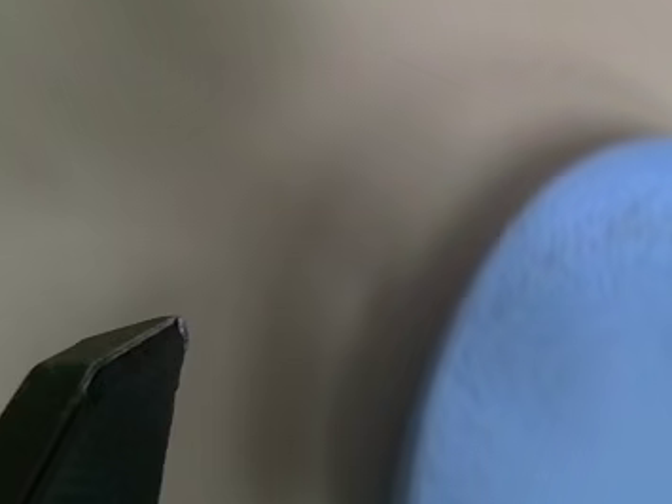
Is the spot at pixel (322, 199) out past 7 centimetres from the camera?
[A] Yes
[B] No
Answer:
A
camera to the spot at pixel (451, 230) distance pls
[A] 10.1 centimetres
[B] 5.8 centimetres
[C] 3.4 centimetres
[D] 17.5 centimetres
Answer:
D
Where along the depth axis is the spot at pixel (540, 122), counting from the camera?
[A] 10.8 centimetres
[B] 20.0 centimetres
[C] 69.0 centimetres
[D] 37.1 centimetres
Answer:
B
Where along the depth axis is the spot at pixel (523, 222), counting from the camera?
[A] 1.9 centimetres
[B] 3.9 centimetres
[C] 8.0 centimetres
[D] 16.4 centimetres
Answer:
D
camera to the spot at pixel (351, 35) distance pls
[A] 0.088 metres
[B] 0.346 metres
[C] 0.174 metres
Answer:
C
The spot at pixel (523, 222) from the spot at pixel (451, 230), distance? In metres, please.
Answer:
0.018 metres
